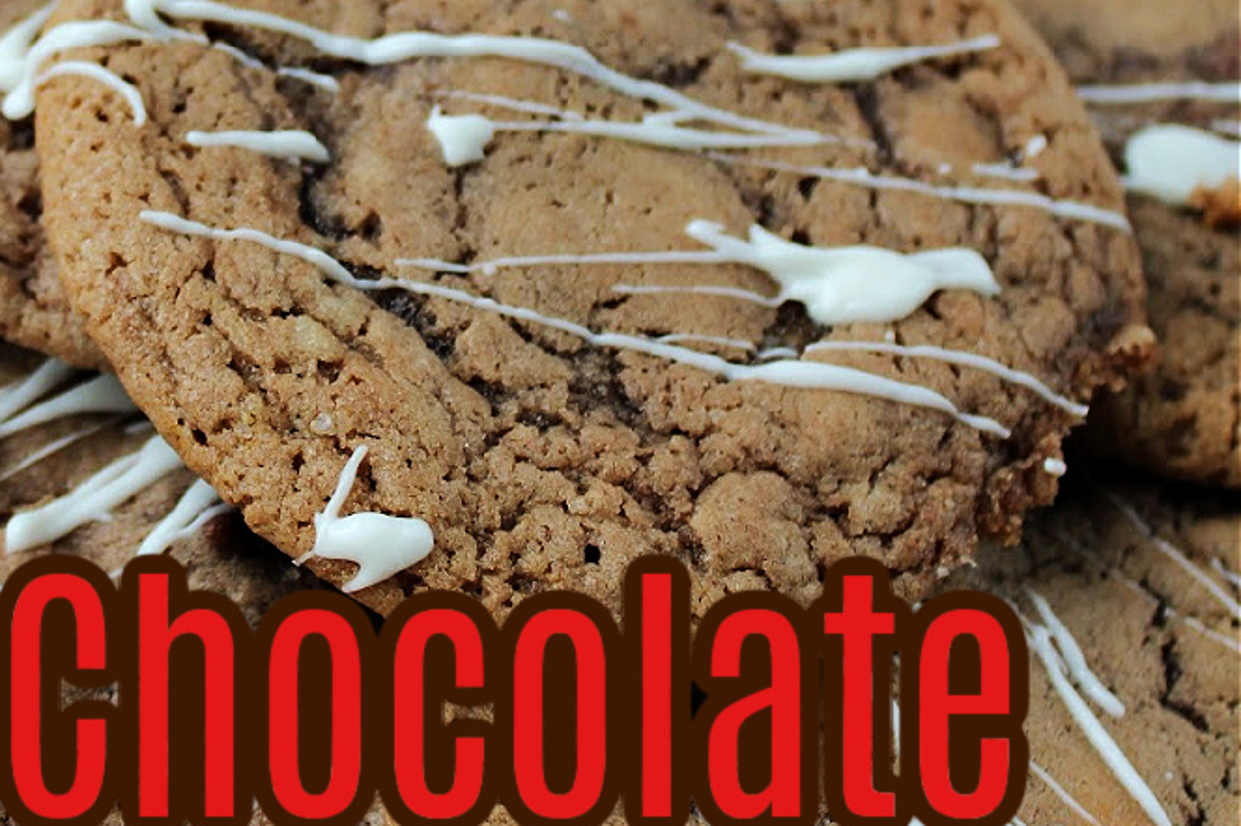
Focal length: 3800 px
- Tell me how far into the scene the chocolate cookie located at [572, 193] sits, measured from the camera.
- 25.2 cm.
